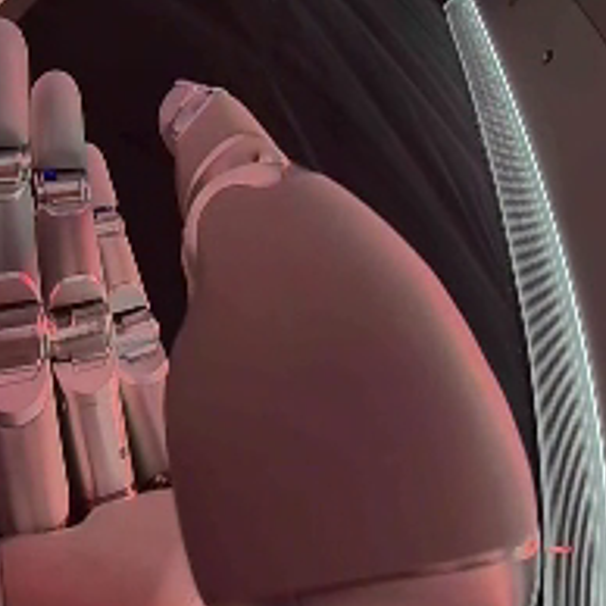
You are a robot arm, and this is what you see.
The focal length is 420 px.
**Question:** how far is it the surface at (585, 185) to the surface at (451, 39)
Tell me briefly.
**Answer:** Between the surface at (585, 185) and the surface at (451, 39), the distance is 1.4 m.

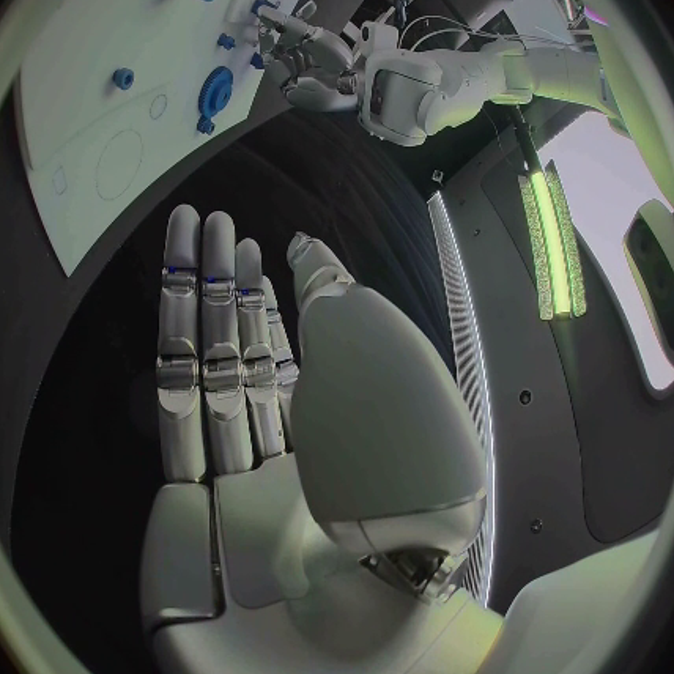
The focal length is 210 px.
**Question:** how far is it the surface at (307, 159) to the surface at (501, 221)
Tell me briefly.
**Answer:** Between the surface at (307, 159) and the surface at (501, 221), the distance is 1.8 m.

